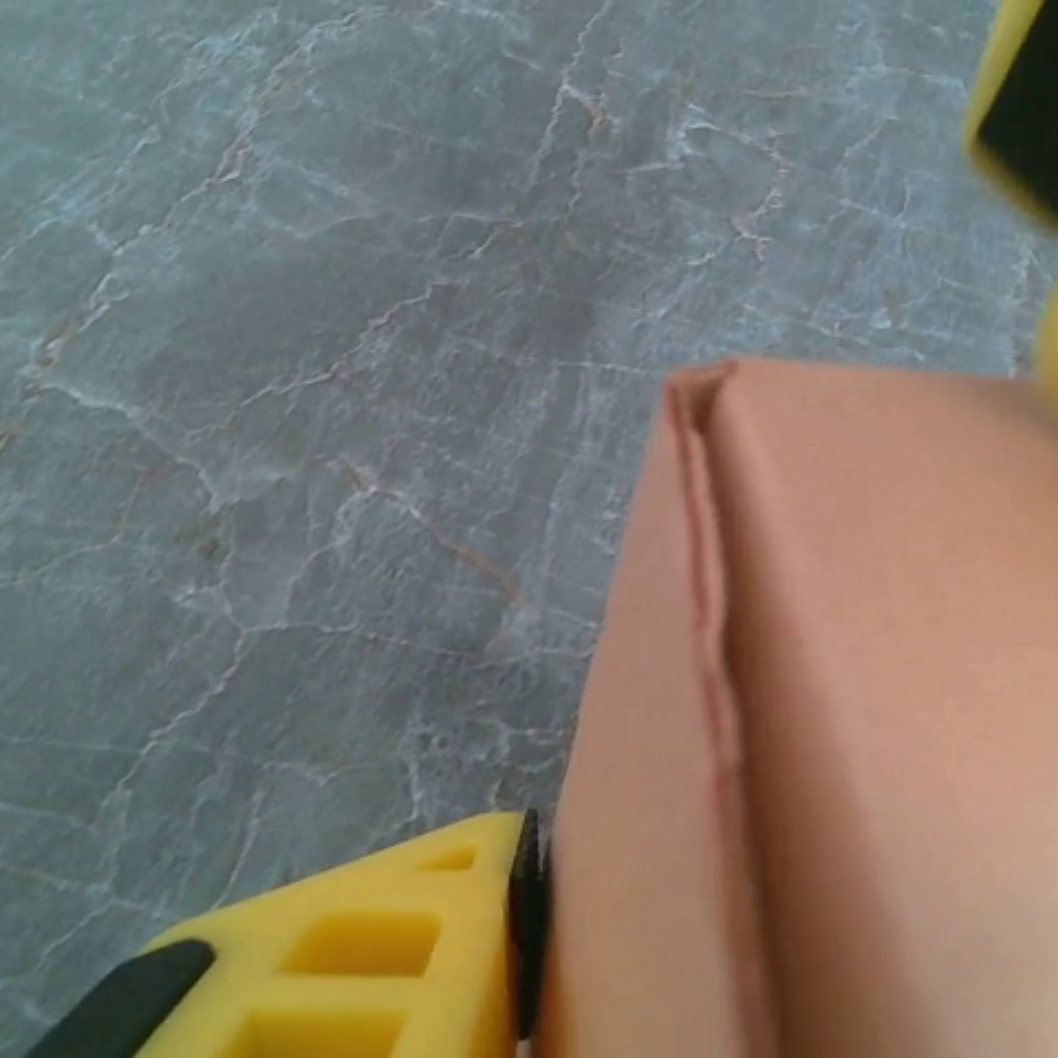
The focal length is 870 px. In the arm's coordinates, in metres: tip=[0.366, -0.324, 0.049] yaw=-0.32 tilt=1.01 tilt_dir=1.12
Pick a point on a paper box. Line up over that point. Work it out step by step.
Paper box: at (929, 783)
Spot straight below the gripper: (540, 900)
Error right in the image ≈ 0.010 m
Error up in the image ≈ -0.005 m (as if seen from straight overhead; perspective puts the point's pixel above the landing spot)
Image right, in the arm's axes = (cos(yaw), sin(yaw)) = (cos(-0.32), sin(-0.32)) = (0.949, -0.315)
Image up, in the arm's axes = (-sin(yaw), cos(yaw)) = (0.315, 0.949)
Move = error right × image right + error up × image up = 0.010 × (0.949, -0.315) + (-0.005) × (0.315, 0.949) = (0.008, -0.008) m
Goal = tip + move = (0.366, -0.324) + (0.008, -0.008) = (0.374, -0.332) m
Distance to move = √(0.008² + (-0.008)²) = 0.011 m
Already lined up (within 0.02 m)? 0.011 < 0.02, so yes
